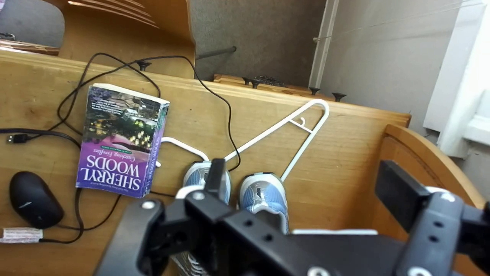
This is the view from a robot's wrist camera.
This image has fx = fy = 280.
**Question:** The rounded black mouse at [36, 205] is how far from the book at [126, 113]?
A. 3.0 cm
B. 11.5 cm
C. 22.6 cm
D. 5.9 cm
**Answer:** C

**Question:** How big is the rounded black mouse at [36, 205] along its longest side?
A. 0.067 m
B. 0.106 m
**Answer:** B

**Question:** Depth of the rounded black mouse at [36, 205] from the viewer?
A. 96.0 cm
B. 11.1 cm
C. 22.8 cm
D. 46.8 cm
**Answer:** D

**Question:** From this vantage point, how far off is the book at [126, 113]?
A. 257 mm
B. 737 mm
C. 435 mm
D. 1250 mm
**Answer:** C

